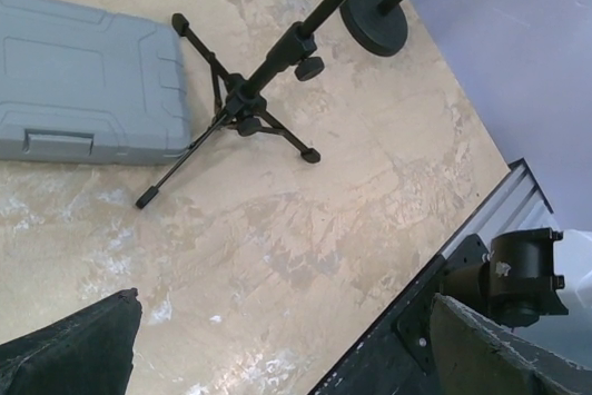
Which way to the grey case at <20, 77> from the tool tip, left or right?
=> Going by the photo, left.
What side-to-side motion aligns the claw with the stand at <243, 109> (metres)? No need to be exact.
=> Around 0.05 m left.
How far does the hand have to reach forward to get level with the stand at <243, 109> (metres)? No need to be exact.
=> Around 0.26 m forward.
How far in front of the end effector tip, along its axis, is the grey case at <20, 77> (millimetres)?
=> 213 mm forward.
